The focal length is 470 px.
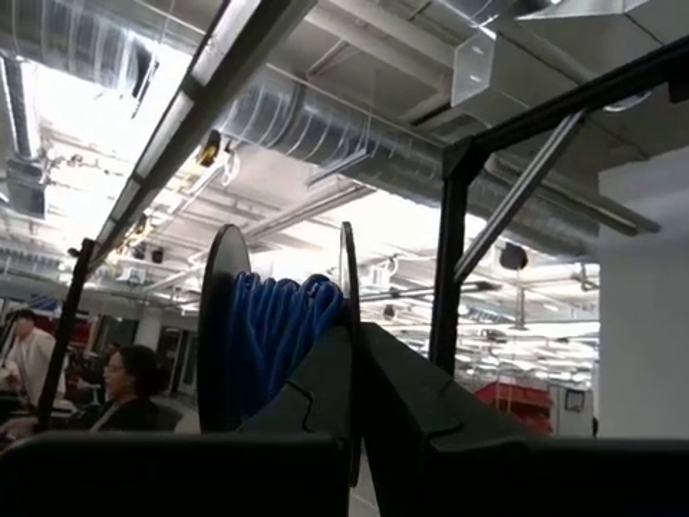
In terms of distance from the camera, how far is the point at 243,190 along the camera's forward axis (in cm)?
450.6

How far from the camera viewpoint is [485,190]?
325.7 centimetres

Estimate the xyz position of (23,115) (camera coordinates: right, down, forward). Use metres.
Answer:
(-2.215, -0.987, 3.016)

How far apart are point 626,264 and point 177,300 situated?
4645 millimetres

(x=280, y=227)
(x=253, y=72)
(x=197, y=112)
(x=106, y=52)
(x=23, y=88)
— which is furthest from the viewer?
(x=280, y=227)

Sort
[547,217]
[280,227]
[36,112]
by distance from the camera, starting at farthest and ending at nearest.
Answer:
[280,227] → [547,217] → [36,112]

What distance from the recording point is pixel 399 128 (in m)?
3.026

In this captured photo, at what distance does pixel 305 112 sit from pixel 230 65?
3.710ft

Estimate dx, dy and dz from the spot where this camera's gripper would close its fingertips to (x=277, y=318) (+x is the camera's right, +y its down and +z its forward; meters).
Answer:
(-0.018, -0.005, 0.006)

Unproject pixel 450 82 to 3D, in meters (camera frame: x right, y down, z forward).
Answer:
(0.560, -0.942, 2.547)

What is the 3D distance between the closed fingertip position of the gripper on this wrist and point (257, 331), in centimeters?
2.4

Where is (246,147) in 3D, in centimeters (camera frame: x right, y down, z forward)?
(-77.5, -87.0, 359.7)

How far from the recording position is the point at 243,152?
12.045 ft

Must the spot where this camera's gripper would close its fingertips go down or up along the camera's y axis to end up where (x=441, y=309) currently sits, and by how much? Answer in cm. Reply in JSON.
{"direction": "down", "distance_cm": 6.0}

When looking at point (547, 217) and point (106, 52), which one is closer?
point (106, 52)

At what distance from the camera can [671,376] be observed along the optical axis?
10.143 feet

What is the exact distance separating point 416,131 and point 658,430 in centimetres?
246.0

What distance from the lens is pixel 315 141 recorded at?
2.730 meters

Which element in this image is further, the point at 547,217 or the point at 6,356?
the point at 547,217

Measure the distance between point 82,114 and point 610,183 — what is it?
3.964 m

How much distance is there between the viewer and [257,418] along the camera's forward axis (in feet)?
0.201

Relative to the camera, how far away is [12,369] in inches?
113.96

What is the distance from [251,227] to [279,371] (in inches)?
201.77

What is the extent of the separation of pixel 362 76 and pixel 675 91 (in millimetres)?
2399

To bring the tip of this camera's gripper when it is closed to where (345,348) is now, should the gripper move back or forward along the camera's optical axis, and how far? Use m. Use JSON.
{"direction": "back", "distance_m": 0.022}

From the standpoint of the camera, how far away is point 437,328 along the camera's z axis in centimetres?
73.6

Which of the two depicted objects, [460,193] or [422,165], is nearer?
[460,193]
